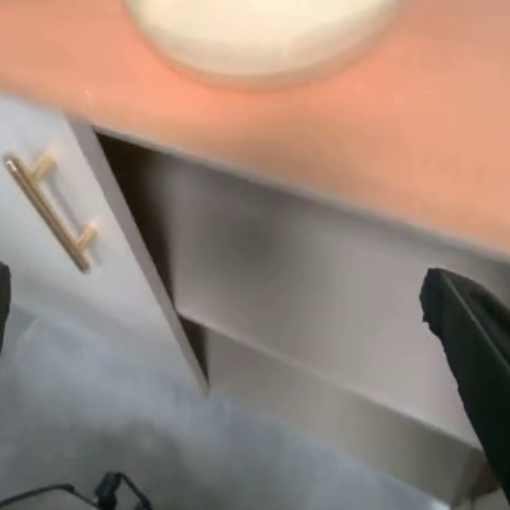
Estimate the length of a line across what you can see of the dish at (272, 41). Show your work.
True size ~ 9.8 cm
Edge pixels: (152, 41), (370, 41)
Size in the image = 370 - 152 = 218 px
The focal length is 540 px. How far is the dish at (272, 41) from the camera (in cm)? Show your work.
Distance = focal length * true size / size in the image = 540 * 9.8 / 218 = 24.3 cm
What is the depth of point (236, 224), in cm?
64.9
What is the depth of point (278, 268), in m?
0.616
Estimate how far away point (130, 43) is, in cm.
27.4
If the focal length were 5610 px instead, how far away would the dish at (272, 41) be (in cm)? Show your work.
Distance = focal length * true size / size in the image = 5610 * 9.8 / 218 = 252.2 cm
